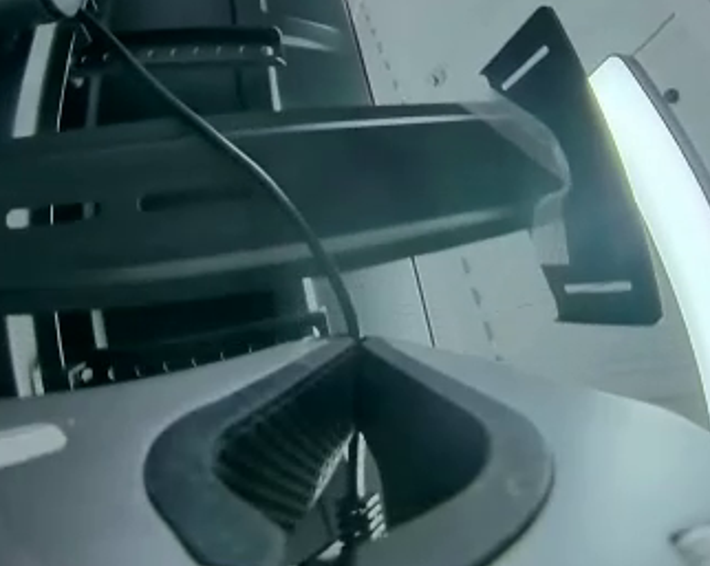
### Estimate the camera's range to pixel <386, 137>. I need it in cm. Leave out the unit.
13.3

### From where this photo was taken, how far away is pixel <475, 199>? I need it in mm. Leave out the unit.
139

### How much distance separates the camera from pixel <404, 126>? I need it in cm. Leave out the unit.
13.6

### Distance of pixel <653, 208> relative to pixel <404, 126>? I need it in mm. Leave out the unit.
868

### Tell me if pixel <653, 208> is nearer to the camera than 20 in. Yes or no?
no

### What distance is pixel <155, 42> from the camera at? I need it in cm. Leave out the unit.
16.0

